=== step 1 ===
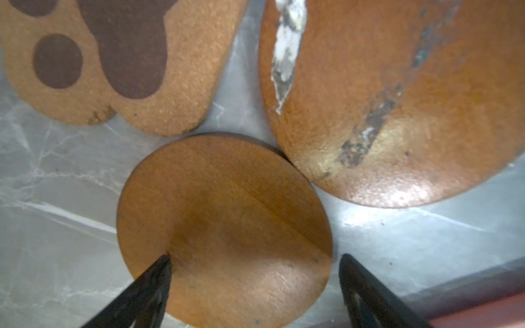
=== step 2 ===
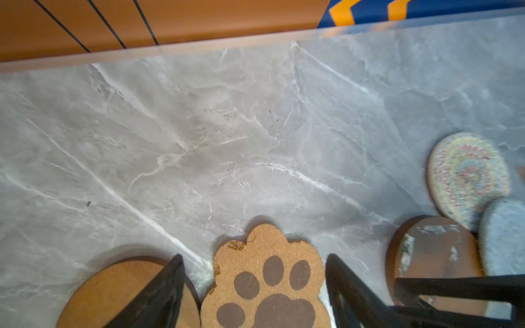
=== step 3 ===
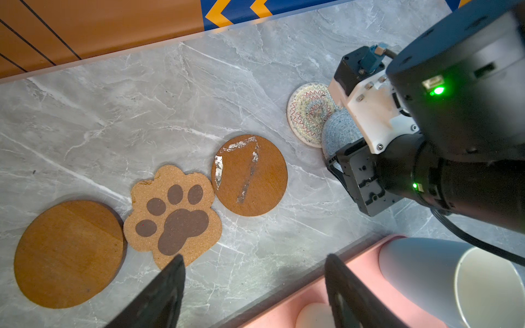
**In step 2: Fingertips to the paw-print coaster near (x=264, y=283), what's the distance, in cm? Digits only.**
9

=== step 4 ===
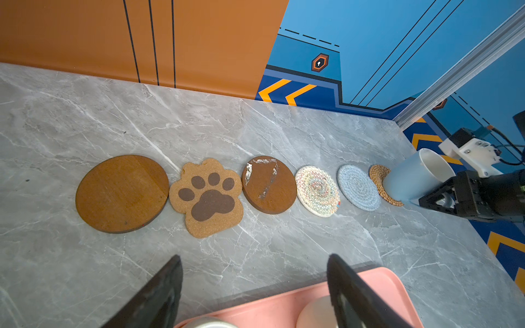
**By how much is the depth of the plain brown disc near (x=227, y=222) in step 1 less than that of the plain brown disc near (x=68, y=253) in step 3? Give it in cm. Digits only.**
12

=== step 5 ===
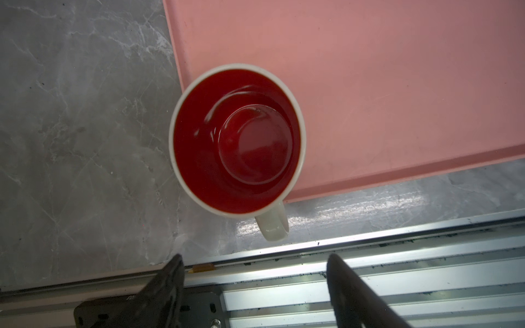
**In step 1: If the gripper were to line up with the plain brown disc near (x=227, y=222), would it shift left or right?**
left

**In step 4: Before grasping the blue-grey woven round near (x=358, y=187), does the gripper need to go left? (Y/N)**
N.

